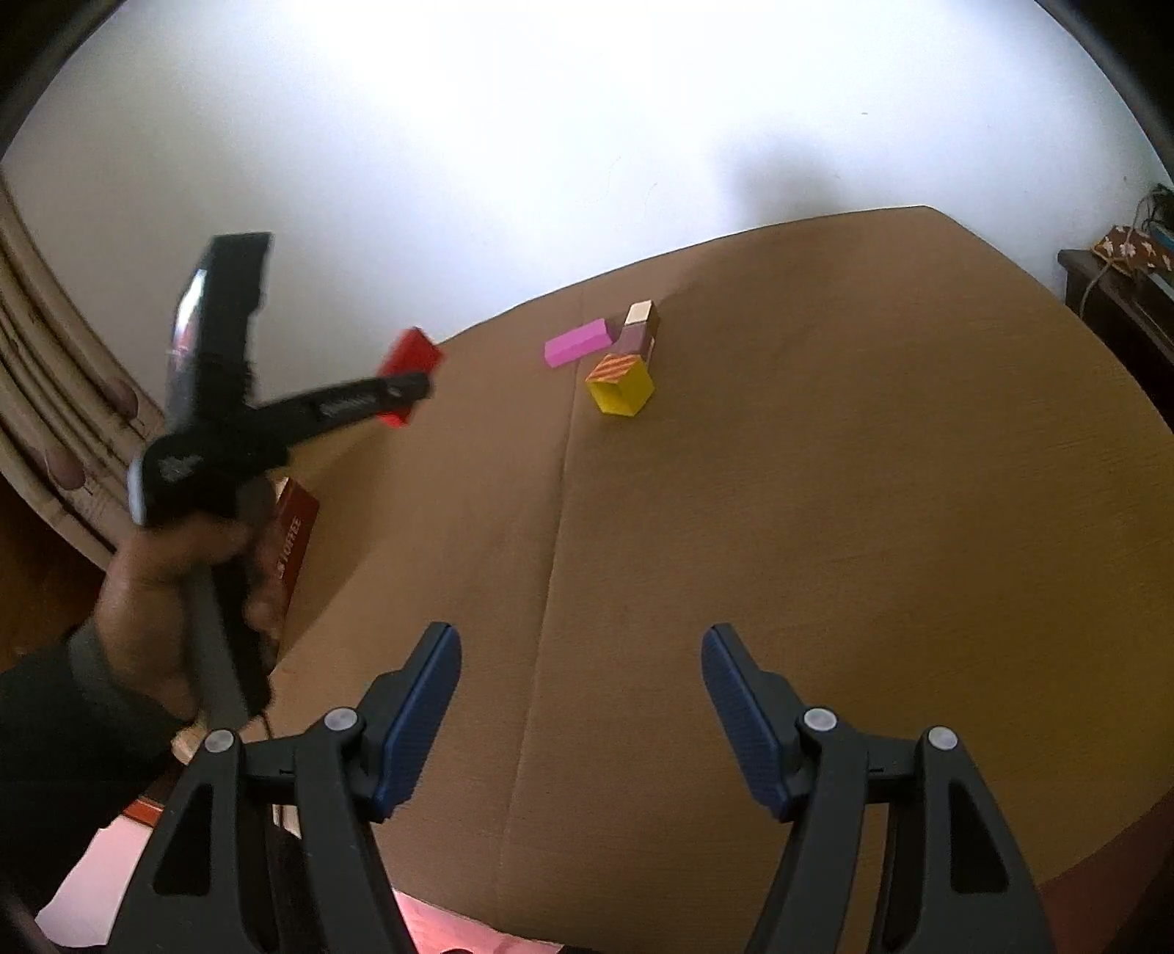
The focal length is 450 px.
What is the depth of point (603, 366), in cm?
30.8
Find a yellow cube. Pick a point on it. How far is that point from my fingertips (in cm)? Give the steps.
Where the fingertips would meet: at (590, 626), depth ≈ 12.9 cm
Yellow cube: at (621, 382), depth ≈ 29.1 cm
Forward = object depth − fingertip depth = 29.1 − 12.9 = 16.2 cm
Right of the fingertips ≈ 2.2 cm
Down from the fingertips ≈ -11.6 cm
Straight-line distance = √(forward² + right² + down²) = √(16.2² + 2.2² + (-11.6)²) = 20.0 cm
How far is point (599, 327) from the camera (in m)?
0.375
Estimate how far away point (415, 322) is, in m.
0.573
